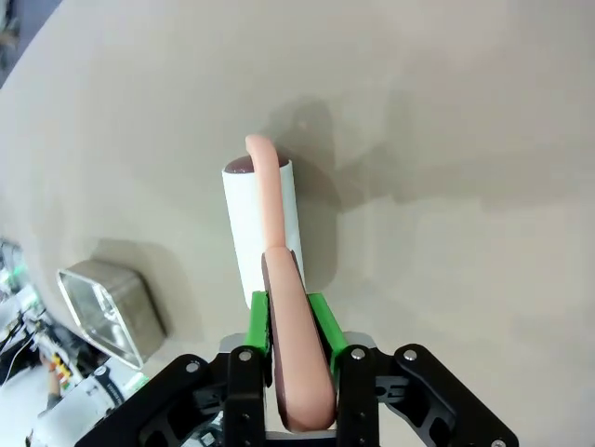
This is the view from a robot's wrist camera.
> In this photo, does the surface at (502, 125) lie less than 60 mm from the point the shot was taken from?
Nope.
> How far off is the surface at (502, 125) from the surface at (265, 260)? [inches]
6 in.
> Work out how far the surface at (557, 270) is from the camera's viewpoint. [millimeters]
162 mm.
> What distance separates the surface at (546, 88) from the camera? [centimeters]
13 cm.
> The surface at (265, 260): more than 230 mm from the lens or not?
Nope.
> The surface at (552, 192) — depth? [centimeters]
15 cm.
